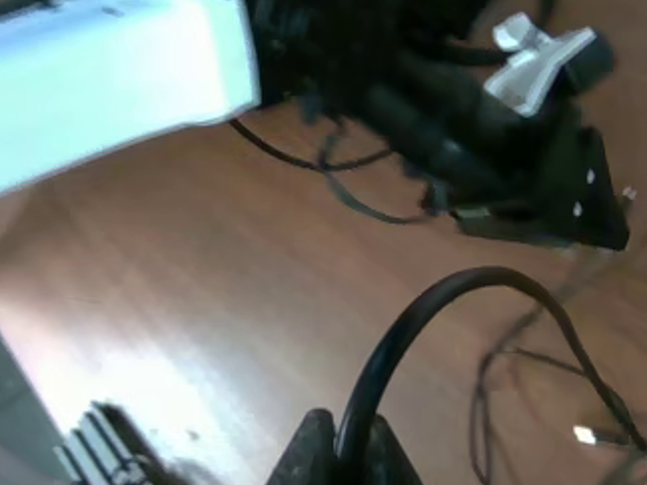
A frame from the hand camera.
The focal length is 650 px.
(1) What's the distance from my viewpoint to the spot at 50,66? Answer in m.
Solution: Its depth is about 0.216 m.
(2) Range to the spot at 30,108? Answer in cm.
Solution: Its depth is about 22.0 cm.
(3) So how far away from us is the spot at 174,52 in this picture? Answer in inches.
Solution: Close to 9.3 in.
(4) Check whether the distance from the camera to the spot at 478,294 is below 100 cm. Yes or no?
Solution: yes
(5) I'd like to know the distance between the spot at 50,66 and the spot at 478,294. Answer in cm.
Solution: About 37.2 cm, straight-line.
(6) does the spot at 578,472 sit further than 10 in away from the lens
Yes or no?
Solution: yes
